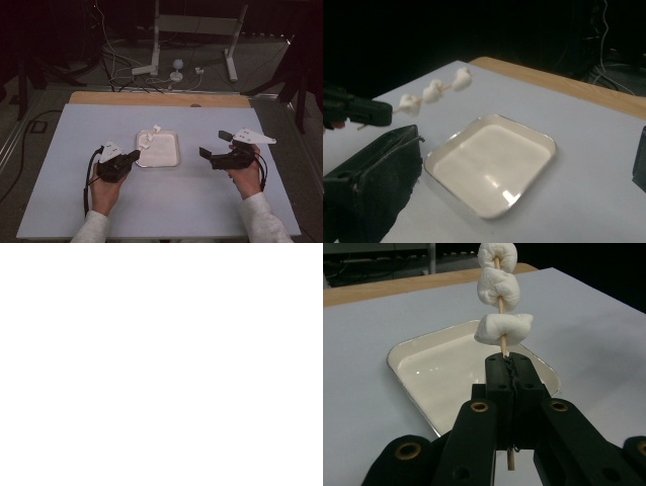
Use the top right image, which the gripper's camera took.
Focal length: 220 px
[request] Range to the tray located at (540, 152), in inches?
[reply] It's 12.3 inches away.
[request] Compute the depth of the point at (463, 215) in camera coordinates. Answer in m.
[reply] About 0.261 metres.
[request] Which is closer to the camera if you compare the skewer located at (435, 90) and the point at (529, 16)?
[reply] The skewer located at (435, 90) sits closer.
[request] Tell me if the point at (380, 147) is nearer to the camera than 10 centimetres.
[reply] yes
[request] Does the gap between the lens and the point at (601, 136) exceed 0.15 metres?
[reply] yes
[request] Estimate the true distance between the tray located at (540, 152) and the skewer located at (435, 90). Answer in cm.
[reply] It's about 17.2 centimetres.
